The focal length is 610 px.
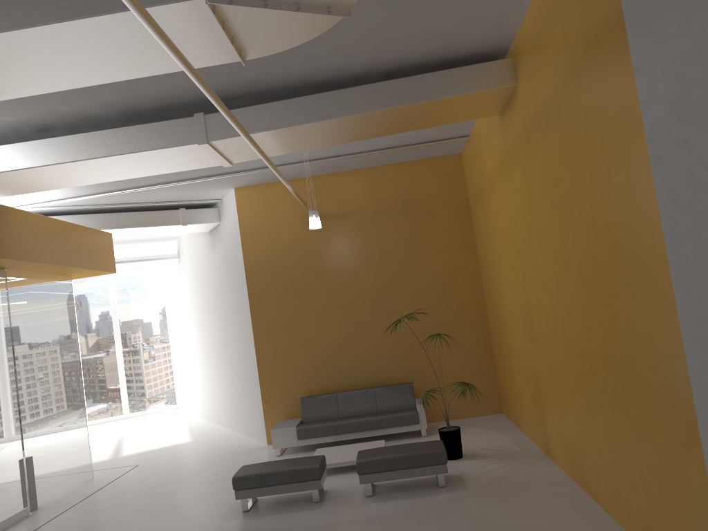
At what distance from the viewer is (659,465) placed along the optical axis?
13.3ft

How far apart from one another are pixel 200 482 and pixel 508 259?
5206 millimetres

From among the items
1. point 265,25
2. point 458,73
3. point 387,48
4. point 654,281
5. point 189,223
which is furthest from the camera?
point 189,223

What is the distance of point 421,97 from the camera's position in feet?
20.7

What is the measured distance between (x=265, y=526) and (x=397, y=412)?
3.59 metres

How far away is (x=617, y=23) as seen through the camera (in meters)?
3.71

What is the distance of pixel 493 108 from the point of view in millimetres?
6945

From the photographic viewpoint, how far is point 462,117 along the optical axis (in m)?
7.07

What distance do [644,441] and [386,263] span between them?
662cm

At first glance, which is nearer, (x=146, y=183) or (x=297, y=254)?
(x=146, y=183)

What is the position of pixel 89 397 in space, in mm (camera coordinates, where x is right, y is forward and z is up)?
(-7199, 16691, -3604)

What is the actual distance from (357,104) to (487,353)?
5593mm

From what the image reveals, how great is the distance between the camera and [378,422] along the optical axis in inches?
368

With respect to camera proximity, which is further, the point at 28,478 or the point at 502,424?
the point at 502,424

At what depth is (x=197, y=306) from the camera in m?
14.3

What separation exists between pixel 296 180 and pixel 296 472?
5.50m

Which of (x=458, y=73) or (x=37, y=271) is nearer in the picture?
(x=458, y=73)

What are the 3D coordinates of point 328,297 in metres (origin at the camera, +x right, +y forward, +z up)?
(-0.44, 10.62, -0.56)

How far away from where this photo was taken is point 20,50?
4141mm

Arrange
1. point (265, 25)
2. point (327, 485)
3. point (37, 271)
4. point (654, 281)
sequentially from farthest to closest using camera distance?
1. point (37, 271)
2. point (327, 485)
3. point (265, 25)
4. point (654, 281)

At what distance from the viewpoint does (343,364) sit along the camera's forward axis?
1052 cm

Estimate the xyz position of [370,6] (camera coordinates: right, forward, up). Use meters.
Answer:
(0.14, 5.04, 2.13)

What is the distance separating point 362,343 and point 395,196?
102 inches
